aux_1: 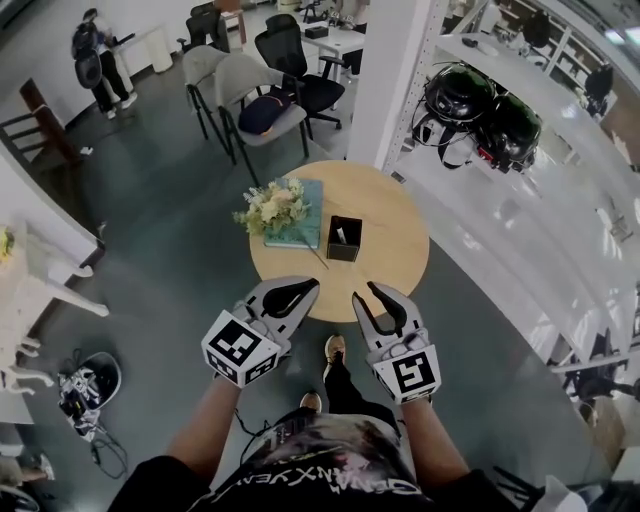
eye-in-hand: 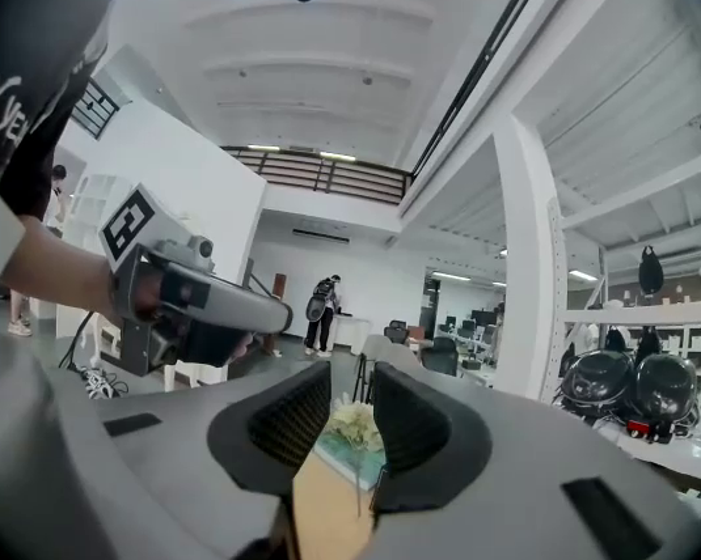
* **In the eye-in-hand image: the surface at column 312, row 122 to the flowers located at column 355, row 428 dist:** 7.11 m
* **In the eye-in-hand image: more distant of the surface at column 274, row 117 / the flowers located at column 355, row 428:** the surface at column 274, row 117
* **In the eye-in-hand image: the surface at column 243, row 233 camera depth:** 1.64 m
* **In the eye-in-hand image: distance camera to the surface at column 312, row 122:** 5.06 m
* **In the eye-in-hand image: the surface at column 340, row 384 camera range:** 2.61 m
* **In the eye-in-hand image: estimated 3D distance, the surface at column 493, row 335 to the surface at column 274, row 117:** 7.87 m
